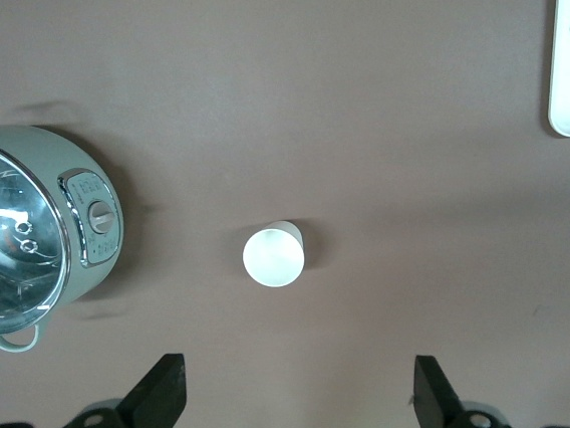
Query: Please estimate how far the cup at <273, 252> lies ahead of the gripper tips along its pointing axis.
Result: 314 mm
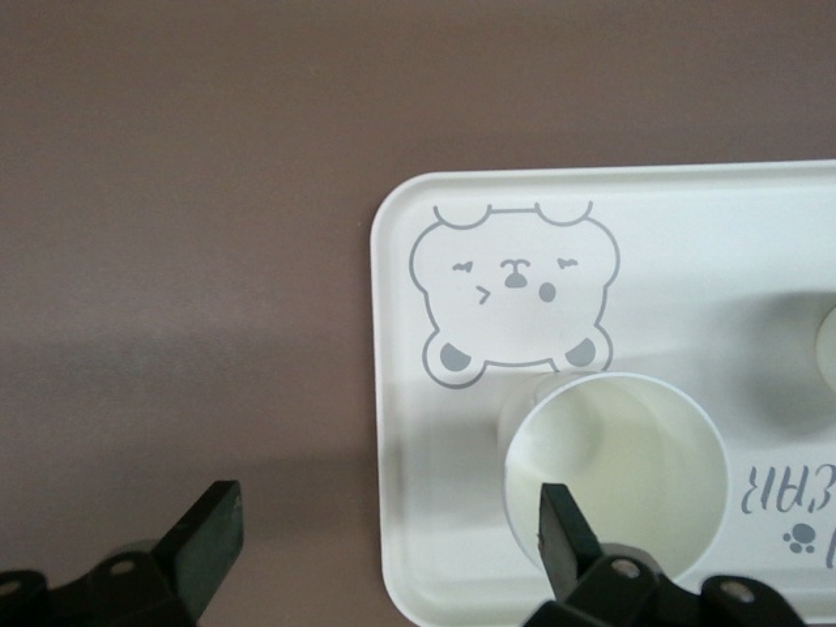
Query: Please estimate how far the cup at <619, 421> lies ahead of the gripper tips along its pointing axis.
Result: 85 mm
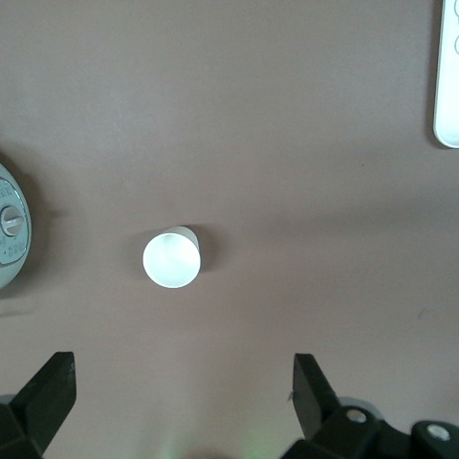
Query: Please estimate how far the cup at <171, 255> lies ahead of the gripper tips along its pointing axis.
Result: 326 mm
